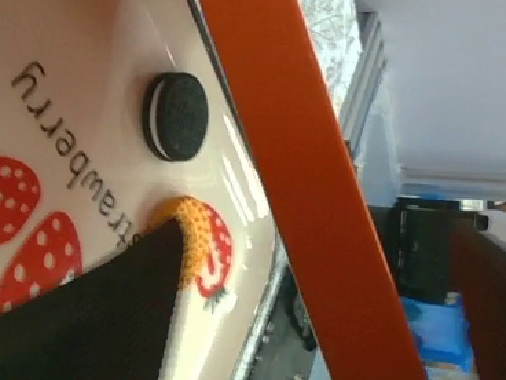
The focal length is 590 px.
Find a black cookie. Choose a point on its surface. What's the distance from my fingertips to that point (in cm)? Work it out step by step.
Where the fingertips would meet: pixel (320, 225), depth: about 14.9 cm
Black cookie: pixel (173, 99), depth: about 30.1 cm
Forward = object depth - fingertip depth = 30.1 - 14.9 = 15.2 cm
Right of the fingertips: about -7.7 cm
Down from the fingertips: about -4.5 cm
Total distance = sqrt(forward^2 + right^2 + down^2) = sqrt(15.2^2 + (-7.7)^2 + (-4.5)^2) = 17.6 cm
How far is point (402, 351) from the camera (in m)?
0.14
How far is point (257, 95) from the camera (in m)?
0.14
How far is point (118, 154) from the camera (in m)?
0.27
